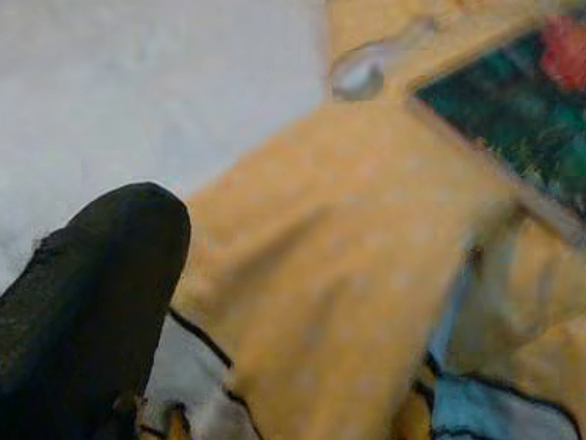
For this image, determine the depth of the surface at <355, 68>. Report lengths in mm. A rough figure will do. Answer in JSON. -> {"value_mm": 479}
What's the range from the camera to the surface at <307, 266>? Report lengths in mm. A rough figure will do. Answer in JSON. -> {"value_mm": 374}
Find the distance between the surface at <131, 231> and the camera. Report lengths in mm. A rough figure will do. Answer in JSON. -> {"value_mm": 84}
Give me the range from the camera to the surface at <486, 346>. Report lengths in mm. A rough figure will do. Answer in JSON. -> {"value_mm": 349}
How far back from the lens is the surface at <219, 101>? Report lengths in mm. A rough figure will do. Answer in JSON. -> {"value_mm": 568}
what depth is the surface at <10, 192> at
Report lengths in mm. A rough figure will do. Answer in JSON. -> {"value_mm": 555}
